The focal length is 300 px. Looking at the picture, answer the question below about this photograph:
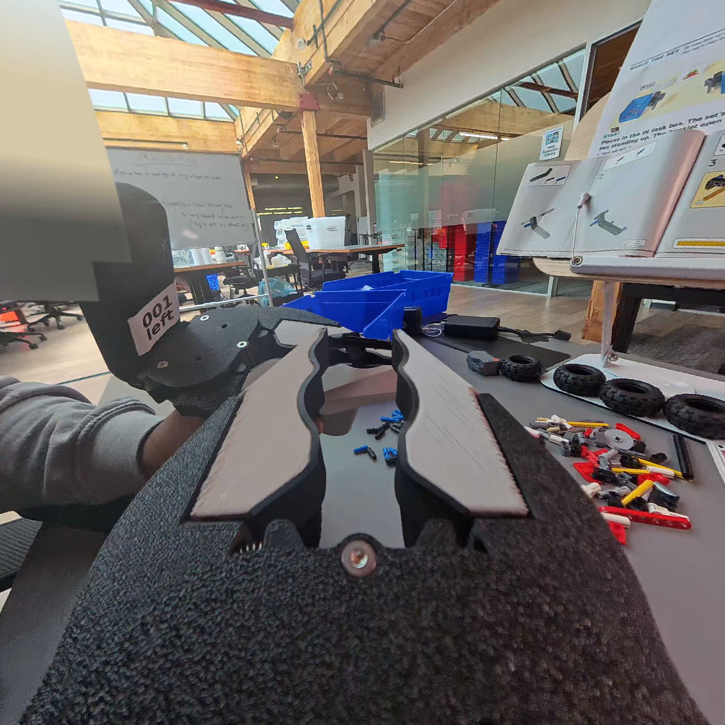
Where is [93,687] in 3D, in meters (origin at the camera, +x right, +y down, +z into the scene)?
(-0.035, 0.042, 0.039)

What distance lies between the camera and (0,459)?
23.6cm

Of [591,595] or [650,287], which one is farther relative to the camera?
[650,287]

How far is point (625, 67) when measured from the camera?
37.2 cm

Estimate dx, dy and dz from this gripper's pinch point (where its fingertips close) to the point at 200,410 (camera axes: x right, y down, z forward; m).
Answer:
(-0.082, 0.039, 0.002)

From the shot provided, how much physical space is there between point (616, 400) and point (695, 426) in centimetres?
6.3

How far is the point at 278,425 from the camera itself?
83 mm

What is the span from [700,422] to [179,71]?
6226mm

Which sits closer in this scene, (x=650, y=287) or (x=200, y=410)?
(x=200, y=410)

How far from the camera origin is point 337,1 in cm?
368.4

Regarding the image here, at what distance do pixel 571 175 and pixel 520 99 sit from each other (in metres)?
4.541

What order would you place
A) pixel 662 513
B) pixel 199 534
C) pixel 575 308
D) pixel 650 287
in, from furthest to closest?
pixel 575 308
pixel 650 287
pixel 662 513
pixel 199 534

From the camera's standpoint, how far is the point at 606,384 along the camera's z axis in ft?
1.178

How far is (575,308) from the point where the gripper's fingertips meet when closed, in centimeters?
381.3

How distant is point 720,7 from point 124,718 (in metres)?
0.634

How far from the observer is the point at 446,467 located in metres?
0.072

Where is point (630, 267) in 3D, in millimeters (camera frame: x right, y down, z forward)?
(284, -100, 323)

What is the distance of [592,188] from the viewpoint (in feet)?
1.247

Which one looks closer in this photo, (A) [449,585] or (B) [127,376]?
(A) [449,585]

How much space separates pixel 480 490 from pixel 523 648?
28 millimetres

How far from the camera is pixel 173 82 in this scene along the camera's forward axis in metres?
4.146

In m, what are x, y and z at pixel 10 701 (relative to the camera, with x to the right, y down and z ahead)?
(-0.188, 0.180, 0.162)

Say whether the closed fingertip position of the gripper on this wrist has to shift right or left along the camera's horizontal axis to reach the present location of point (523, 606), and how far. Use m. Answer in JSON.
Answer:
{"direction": "right", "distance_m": 0.025}

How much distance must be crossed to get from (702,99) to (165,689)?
0.557 m

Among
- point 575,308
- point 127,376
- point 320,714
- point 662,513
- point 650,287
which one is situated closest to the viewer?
point 320,714

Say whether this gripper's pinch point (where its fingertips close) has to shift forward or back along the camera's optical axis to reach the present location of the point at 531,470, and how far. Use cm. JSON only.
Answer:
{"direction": "back", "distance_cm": 8.1}

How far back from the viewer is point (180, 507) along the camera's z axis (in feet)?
0.207
